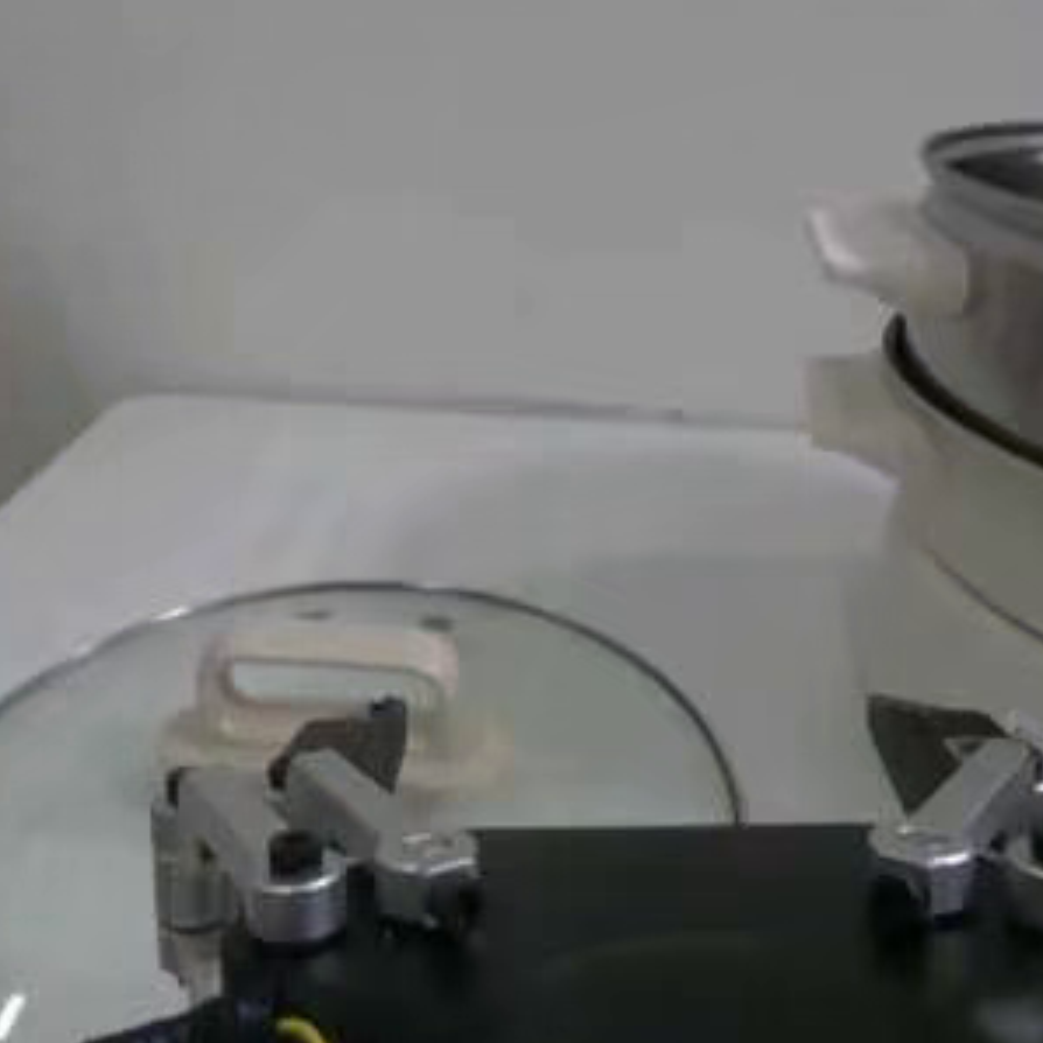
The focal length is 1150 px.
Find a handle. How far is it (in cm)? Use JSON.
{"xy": [876, 246], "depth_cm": 37.3}
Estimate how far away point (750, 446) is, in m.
0.71
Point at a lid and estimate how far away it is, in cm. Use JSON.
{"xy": [558, 740], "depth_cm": 44.2}
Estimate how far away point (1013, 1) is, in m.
0.64
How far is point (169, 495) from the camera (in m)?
0.62
